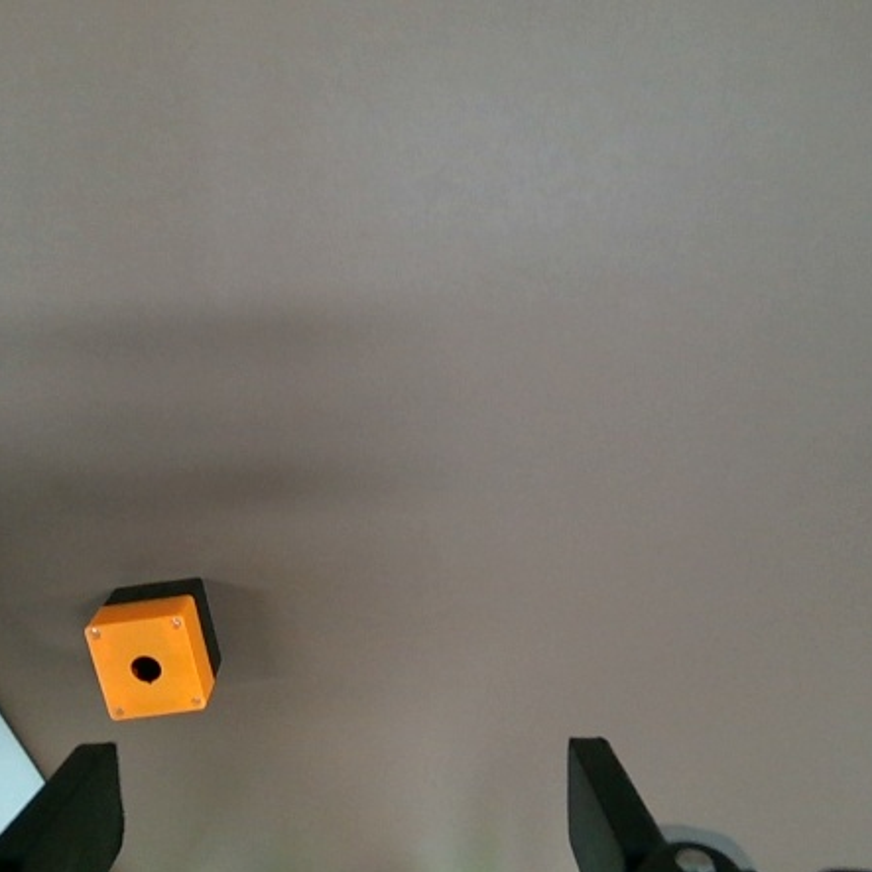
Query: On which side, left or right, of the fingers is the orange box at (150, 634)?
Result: left
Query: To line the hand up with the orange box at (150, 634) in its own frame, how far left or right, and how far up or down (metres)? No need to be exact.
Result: 0.16 metres left, 0.10 metres down
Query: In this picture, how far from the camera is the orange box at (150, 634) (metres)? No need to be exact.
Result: approximately 0.54 metres
